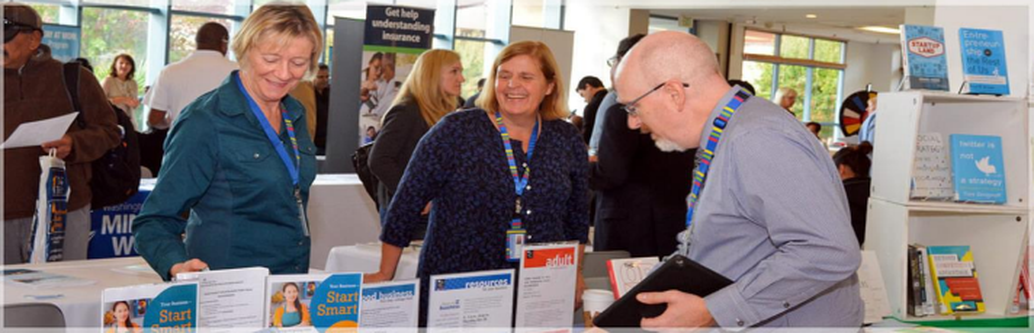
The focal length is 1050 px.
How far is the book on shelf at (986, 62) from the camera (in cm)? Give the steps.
Edges: (983, 28), (983, 94)
Real size ≈ 23.0 cm
Apparent size = 94 - 28 = 66 px
Distance = focal length * real size / apparent size = 1050 * 23.0 / 66 = 365.9 cm
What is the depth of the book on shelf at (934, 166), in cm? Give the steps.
Edges: (932, 132), (931, 199)
Real size ≈ 23.3 cm
Apparent size = sqrt((932 - 931)^2 + (199 - 132)^2) = 67 px
Distance = focal length * real size / apparent size = 1050 * 23.3 / 67 = 365.1 cm
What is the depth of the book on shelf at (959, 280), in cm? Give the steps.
Edges: (946, 245), (962, 314)
Real size ≈ 24.9 cm
Apparent size = sqrt((962 - 946)^2 + (314 - 245)^2) = 71 px
Distance = focal length * real size / apparent size = 1050 * 24.9 / 71 = 368.2 cm
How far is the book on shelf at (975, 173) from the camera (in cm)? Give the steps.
Edges: (977, 134), (977, 203)
Real size ≈ 23.7 cm
Apparent size = 203 - 134 = 69 px
Distance = focal length * real size / apparent size = 1050 * 23.7 / 69 = 360.7 cm
